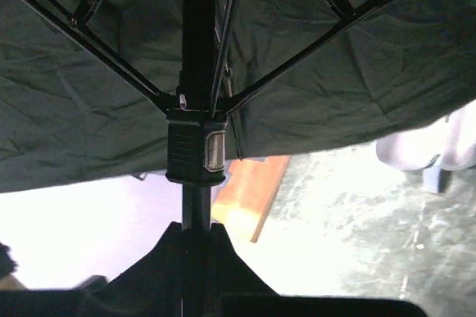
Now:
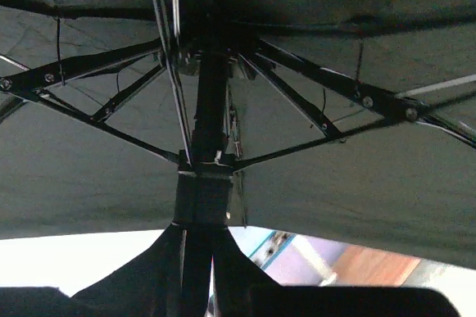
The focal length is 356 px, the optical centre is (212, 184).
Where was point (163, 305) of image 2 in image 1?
on the gripper
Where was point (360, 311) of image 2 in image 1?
on the gripper
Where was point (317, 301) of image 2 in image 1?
on the gripper
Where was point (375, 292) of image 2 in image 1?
on the gripper
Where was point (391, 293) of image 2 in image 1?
on the gripper
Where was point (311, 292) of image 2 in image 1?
on the gripper
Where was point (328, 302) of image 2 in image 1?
on the gripper
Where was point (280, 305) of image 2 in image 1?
on the gripper
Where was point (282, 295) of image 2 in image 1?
on the gripper
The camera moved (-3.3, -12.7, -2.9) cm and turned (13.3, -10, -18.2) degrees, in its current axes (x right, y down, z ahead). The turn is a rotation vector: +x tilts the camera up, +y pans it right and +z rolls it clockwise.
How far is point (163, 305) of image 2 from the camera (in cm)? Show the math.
Same point in image 1: it moves with the camera, so can't triangulate
Depth ~ 8.2 cm
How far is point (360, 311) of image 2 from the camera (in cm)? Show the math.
Same point in image 1: it moves with the camera, so can't triangulate
Depth ~ 3.3 cm
